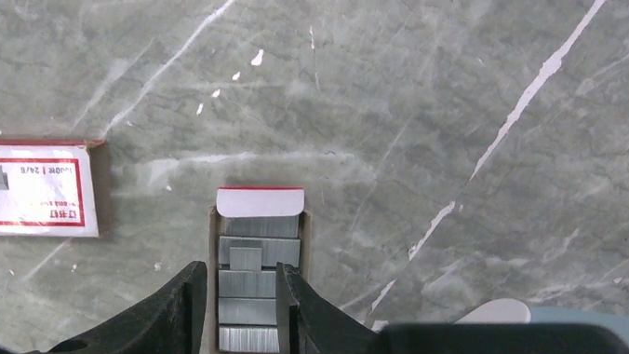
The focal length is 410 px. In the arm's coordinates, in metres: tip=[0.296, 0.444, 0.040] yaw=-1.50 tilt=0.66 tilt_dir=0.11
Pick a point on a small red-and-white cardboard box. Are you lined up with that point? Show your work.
Small red-and-white cardboard box: pixel (6, 186)
Going straight down, the gripper lands at: (244, 252)
Offset right in the picture ≈ -0.094 m
Offset up in the picture ≈ 0.031 m
Picture right, in the arm's axes = (cos(yaw), sin(yaw)) = (cos(-1.50), sin(-1.50)) = (0.071, -0.997)
Picture up, in the arm's axes = (-sin(yaw), cos(yaw)) = (0.997, 0.071)
Move = offset right × picture right + offset up × picture up = -0.094 × (0.071, -0.997) + 0.031 × (0.997, 0.071) = (0.024, 0.096) m
Goal = tip + move = (0.296, 0.444) + (0.024, 0.096) = (0.320, 0.540) m
Length of the move = √(0.024² + 0.096²) = 0.099 m
Lined up (within 0.02 m)? 0.099 ≥ 0.02, so no
